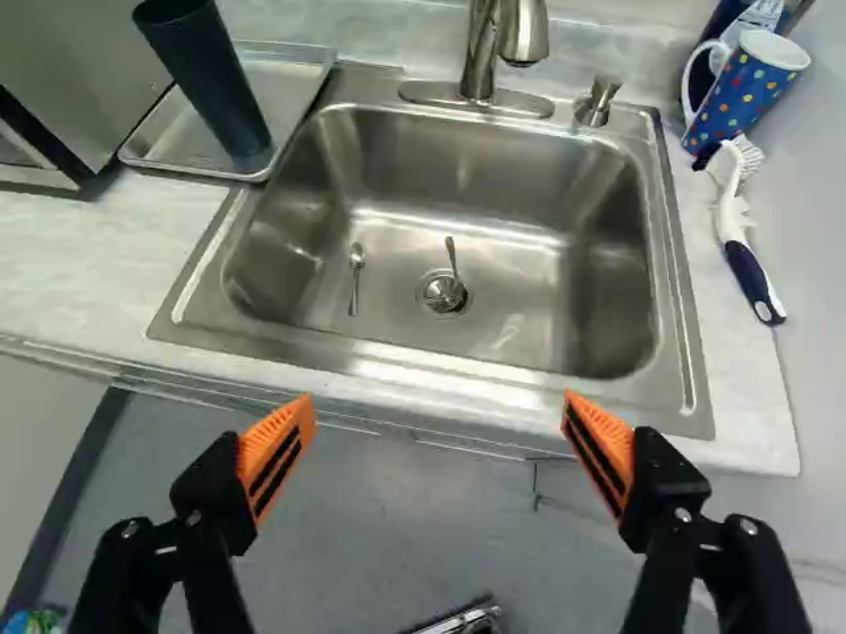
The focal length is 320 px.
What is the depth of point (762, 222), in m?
0.42
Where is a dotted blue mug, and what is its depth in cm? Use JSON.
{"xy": [768, 62], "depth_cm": 35.6}
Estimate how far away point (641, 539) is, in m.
0.11
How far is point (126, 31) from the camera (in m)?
0.41
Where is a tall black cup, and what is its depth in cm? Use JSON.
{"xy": [187, 33], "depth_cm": 32.6}
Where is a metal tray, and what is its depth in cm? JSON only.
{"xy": [286, 73], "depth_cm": 55.7}
